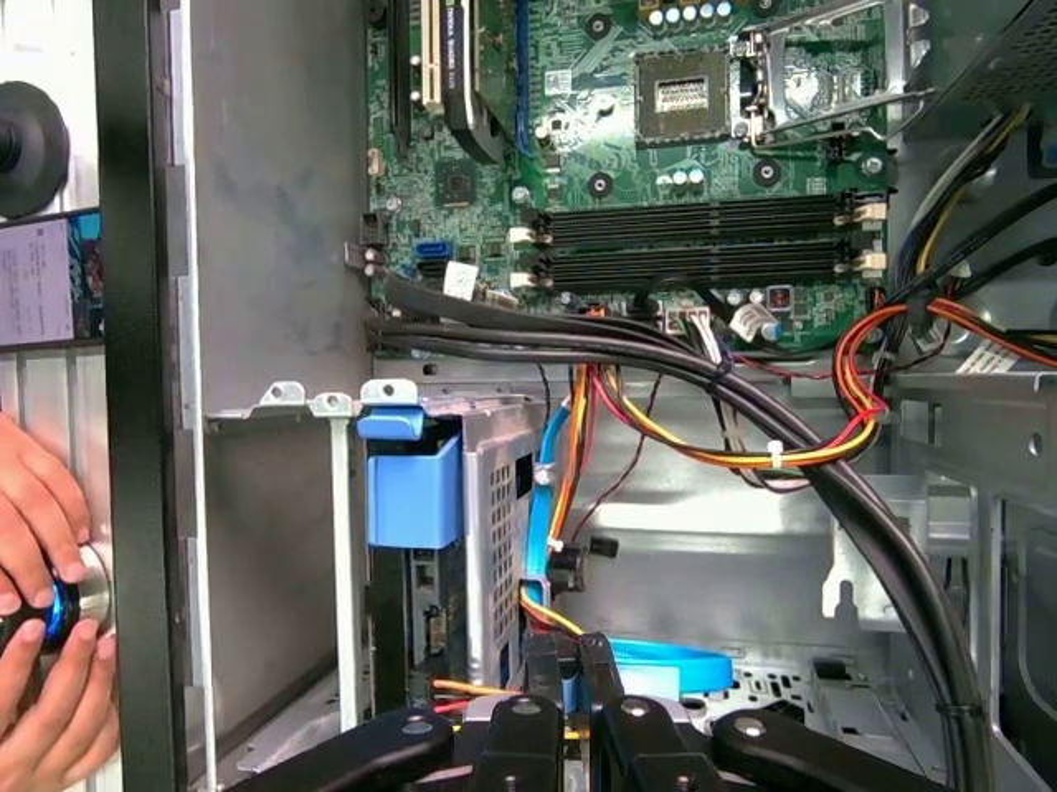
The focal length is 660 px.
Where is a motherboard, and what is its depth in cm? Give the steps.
Pixel: (625, 157)
Opposite edges: (370, 175), (887, 175)
Apparent size = 887 - 370 = 517 px
Actual size ~ 24.2 cm
Distance = focal length * actual size / apparent size = 660 * 24.2 / 517 = 30.9 cm
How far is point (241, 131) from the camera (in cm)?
24.7
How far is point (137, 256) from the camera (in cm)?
18.4
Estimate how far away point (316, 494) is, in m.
0.293
